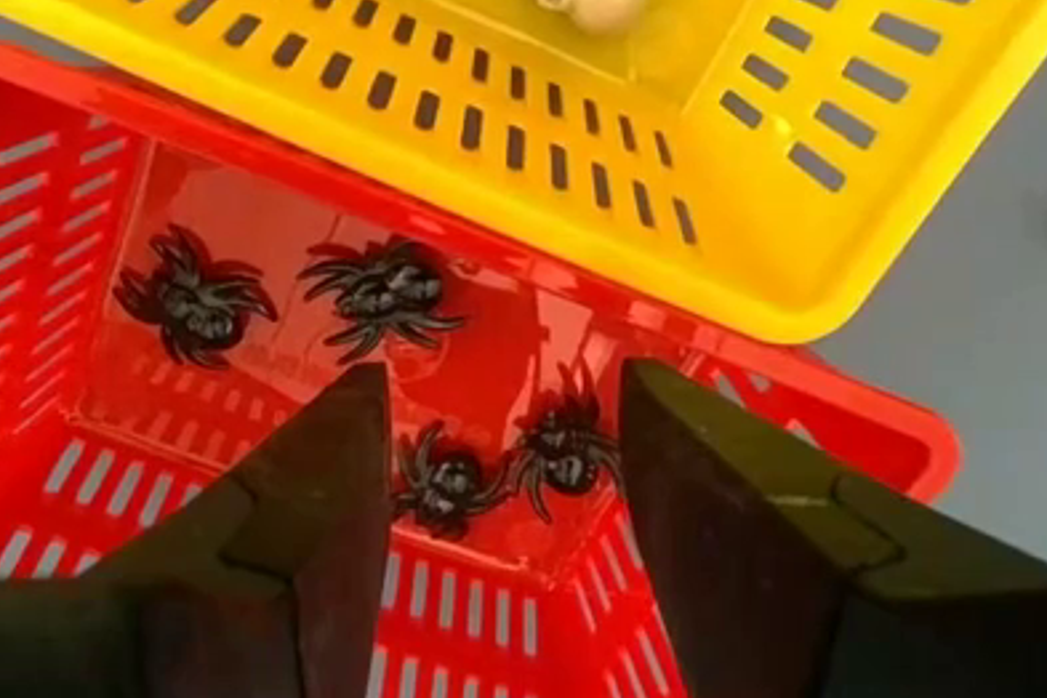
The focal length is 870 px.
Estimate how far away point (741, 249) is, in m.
0.128
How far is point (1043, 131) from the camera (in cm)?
16.2
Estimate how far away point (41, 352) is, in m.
0.171
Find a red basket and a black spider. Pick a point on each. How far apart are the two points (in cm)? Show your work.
Red basket: pixel (57, 438), depth ≈ 19.2 cm
Black spider: pixel (448, 496), depth ≈ 20.0 cm
Difference in the image plane ≈ 8.8 cm
Depth difference = 20.0 - 19.2 = 0.8 cm
Total distance = √(difference in the image plane² + depth difference²) = √(8.8² + 0.8²) = 8.8 cm
